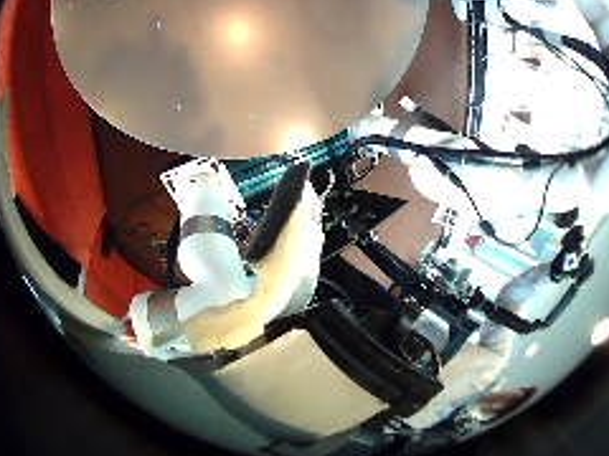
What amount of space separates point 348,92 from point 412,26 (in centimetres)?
28.6

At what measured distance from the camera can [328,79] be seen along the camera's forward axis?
274 millimetres

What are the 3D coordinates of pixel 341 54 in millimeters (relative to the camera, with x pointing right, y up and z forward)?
(63, 307, 245)

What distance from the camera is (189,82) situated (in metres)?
0.20

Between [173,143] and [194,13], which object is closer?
[194,13]

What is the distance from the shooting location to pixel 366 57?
0.27m

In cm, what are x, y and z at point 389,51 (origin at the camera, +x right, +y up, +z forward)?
(19.5, 37.3, 27.3)

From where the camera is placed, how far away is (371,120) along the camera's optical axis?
0.42 meters

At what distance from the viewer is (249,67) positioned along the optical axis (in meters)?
0.21

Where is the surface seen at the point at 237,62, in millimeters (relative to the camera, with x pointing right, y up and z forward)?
(-114, 224, 203)

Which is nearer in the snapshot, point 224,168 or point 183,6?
point 183,6

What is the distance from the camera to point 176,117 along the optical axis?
232mm

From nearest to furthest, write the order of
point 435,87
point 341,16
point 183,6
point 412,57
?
point 183,6 → point 341,16 → point 412,57 → point 435,87

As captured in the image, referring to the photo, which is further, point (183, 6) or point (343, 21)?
point (343, 21)

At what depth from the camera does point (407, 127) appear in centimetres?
34.7

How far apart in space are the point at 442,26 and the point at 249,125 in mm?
2452

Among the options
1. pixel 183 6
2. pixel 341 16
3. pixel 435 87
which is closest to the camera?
pixel 183 6

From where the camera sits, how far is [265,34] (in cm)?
18.3

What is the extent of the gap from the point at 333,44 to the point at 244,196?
1.271ft

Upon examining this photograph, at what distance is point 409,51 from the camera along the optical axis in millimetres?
290

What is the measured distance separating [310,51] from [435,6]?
7.195ft

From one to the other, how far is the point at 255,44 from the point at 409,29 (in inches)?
16.17

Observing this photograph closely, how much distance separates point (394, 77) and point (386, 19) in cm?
15.0
